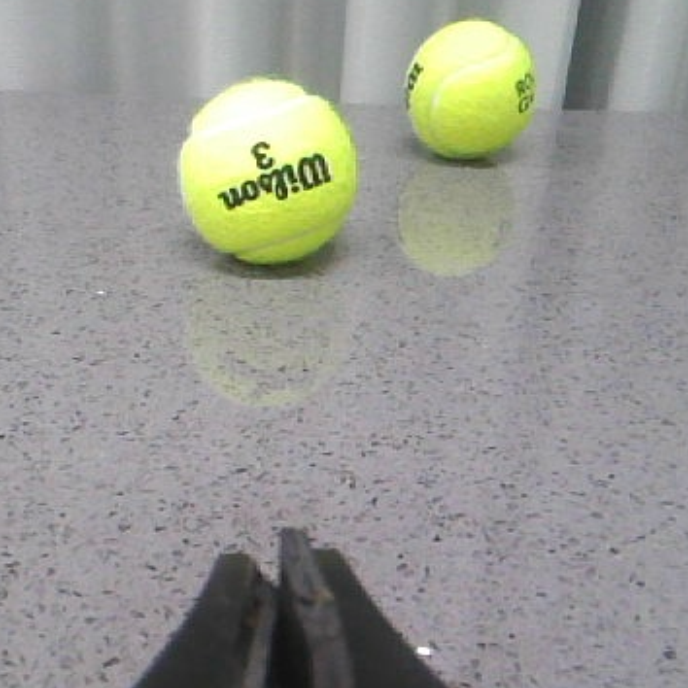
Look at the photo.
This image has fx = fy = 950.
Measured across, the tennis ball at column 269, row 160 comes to 6.7 centimeters.
